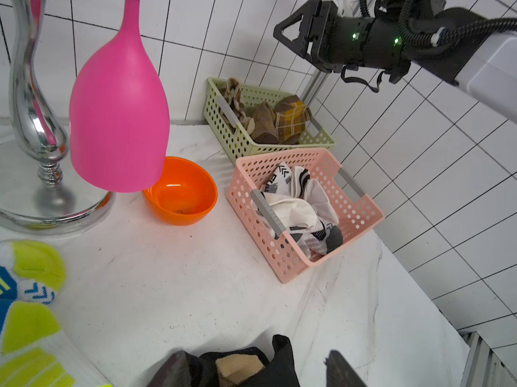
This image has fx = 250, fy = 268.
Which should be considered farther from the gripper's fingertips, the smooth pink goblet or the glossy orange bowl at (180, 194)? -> the glossy orange bowl
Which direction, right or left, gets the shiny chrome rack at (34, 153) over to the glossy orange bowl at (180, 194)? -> right
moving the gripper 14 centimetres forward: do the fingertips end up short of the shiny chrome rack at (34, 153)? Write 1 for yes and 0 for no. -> 1
